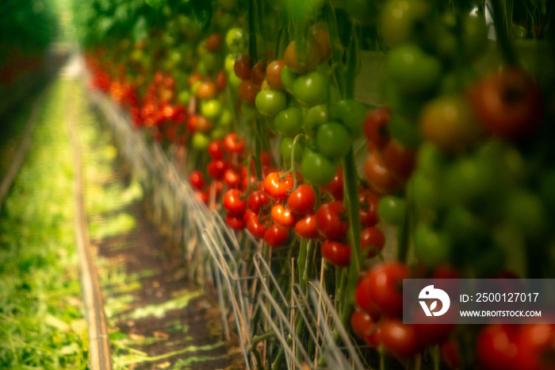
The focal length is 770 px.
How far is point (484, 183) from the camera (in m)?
0.72
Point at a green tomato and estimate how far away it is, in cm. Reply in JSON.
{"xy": [413, 69], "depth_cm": 76.0}
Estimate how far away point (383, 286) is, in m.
0.89
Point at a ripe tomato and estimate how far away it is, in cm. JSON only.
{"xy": [508, 103], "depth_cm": 71.5}
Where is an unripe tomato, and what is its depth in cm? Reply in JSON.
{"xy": [449, 123], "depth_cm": 72.9}
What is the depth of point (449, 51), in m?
0.78
